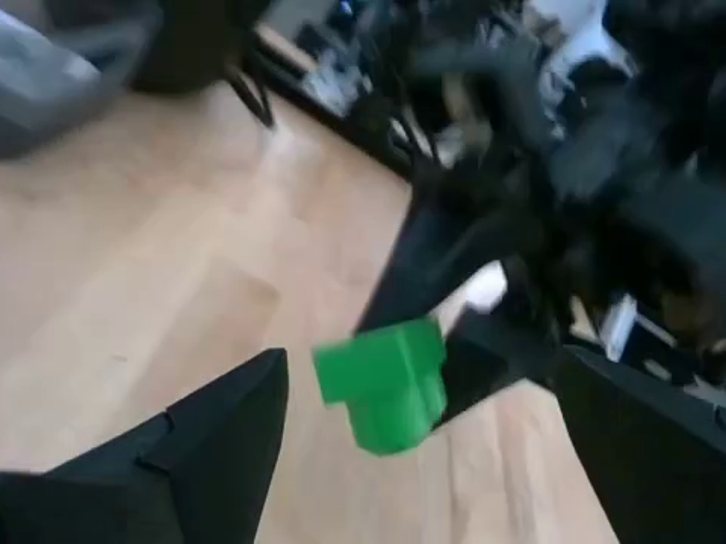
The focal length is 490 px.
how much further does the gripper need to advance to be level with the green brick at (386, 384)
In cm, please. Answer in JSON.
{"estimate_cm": 3.5}
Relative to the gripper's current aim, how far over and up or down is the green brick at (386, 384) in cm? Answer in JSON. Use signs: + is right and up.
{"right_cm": -0.6, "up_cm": -2.8}
